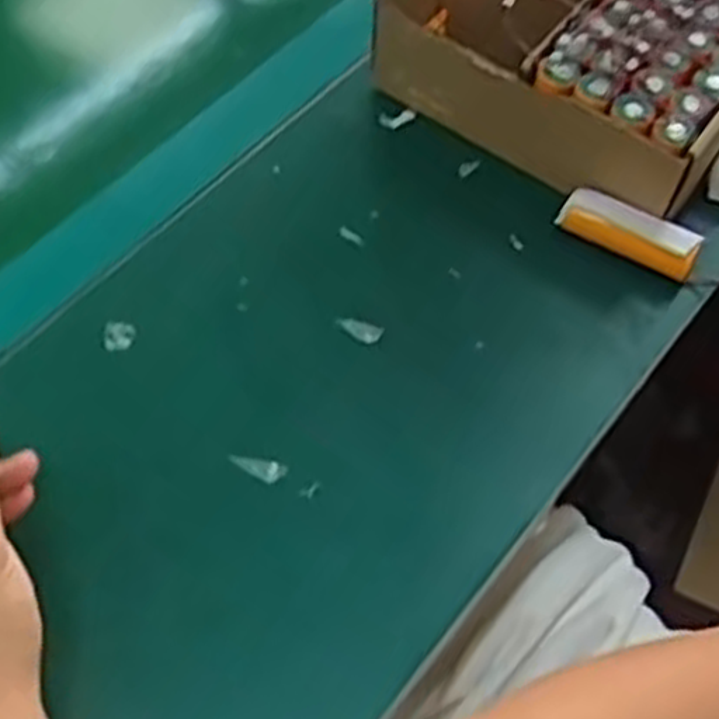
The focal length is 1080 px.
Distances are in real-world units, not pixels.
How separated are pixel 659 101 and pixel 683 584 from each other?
2.351ft

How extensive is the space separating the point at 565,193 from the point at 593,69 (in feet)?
0.254

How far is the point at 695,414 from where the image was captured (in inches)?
49.11

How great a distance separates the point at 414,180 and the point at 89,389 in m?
0.210

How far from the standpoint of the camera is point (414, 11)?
24.65 inches

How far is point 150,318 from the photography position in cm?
54.1

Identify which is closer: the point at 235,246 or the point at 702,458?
the point at 235,246

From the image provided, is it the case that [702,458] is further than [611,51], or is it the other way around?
[702,458]

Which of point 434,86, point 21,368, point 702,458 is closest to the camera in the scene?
point 21,368

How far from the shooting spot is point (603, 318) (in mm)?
556

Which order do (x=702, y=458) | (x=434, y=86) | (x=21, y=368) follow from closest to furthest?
(x=21, y=368)
(x=434, y=86)
(x=702, y=458)

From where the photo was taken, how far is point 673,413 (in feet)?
4.101

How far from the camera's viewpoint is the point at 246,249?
1.868 feet

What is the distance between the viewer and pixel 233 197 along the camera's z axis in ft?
1.913

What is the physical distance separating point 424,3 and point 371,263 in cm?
16.1

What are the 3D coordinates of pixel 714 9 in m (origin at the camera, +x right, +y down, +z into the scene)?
(0.194, -0.192, 0.579)

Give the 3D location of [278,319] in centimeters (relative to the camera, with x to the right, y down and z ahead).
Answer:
(-4.1, -2.0, 55.0)

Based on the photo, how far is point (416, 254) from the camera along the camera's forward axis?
1.893ft

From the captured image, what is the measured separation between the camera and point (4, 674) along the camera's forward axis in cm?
41.1

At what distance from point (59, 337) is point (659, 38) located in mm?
340

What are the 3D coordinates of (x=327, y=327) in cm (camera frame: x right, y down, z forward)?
(-1.6, -1.6, 55.2)

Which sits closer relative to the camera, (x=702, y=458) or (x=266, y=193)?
(x=266, y=193)

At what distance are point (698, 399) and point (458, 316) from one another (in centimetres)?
74.4
